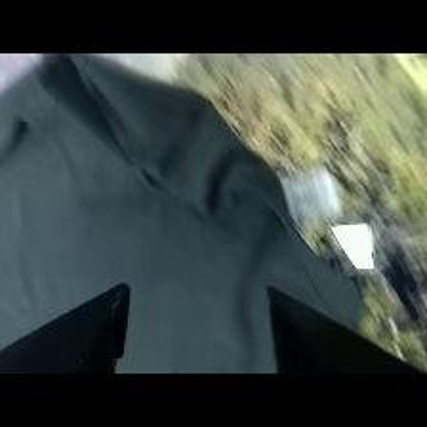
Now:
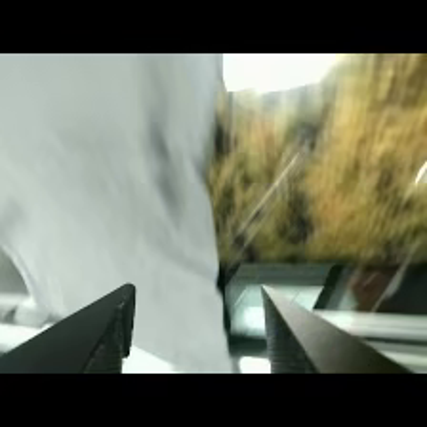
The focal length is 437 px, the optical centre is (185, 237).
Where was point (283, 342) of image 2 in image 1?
on the gripper
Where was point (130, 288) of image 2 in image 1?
on the gripper
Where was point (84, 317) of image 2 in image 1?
on the gripper
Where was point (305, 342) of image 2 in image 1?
on the gripper
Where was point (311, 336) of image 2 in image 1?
on the gripper
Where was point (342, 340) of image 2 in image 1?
on the gripper
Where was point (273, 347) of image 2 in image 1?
on the gripper
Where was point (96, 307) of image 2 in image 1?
on the gripper
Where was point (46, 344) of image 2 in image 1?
on the gripper
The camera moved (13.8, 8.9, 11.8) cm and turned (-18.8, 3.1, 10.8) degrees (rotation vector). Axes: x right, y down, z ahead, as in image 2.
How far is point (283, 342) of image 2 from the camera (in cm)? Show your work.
In image 1: it moves with the camera, so can't triangulate
Depth by eye ≈ 13.8 cm
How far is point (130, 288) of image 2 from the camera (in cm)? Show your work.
In image 1: it moves with the camera, so can't triangulate
Depth by eye ≈ 15.8 cm
